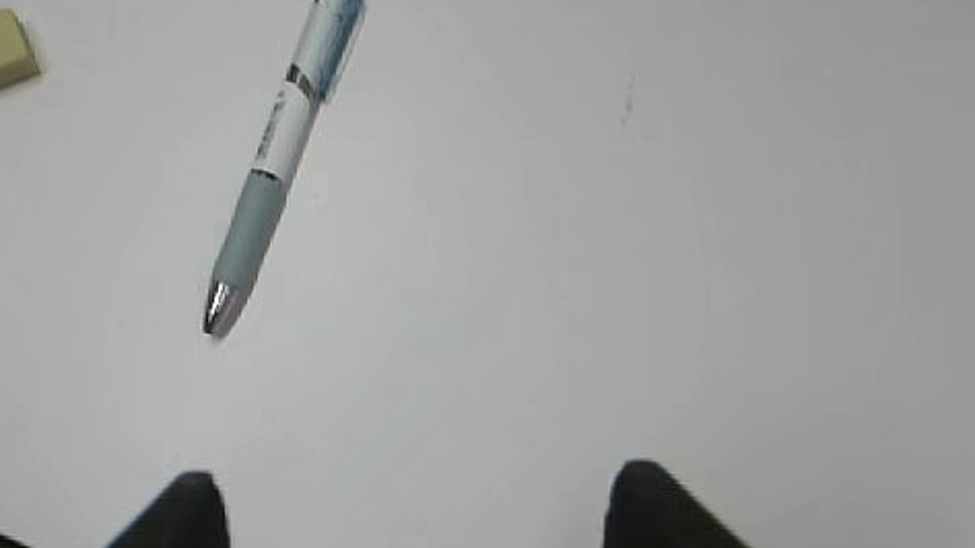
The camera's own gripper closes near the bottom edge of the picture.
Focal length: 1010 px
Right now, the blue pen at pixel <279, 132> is 229 mm from the gripper tips.
